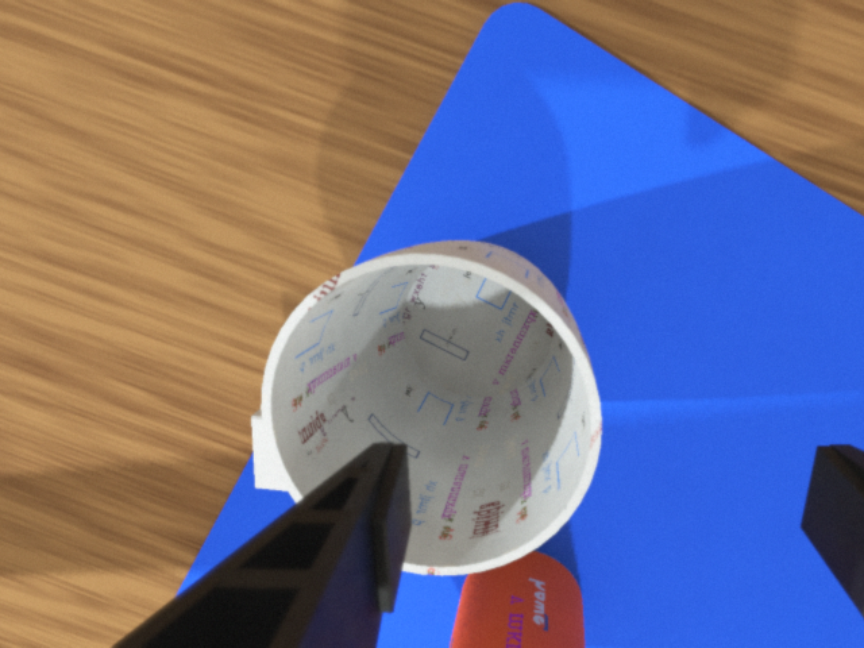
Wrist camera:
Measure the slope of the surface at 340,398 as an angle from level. 85°
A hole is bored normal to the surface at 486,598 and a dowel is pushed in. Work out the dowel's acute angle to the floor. 0°
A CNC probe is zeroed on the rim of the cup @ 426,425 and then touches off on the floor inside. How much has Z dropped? 9.6 centimetres
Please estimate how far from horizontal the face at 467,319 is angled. 0°
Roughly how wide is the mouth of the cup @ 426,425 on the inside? 7.9 centimetres
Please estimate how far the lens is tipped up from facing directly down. 18°
